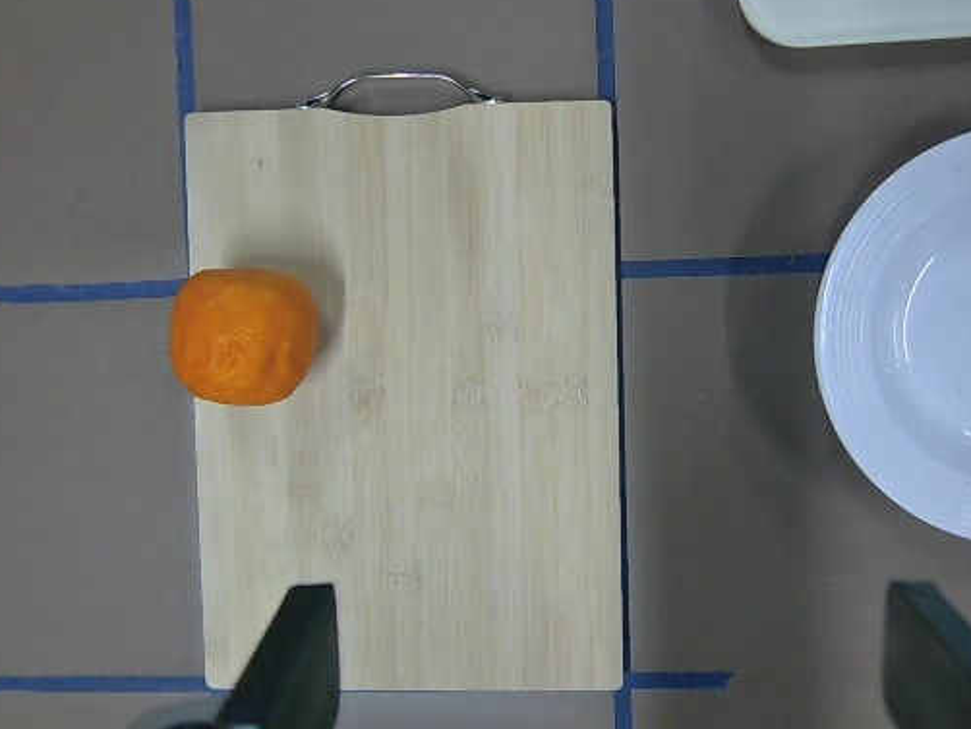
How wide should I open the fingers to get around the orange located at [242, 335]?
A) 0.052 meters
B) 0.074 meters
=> B) 0.074 meters
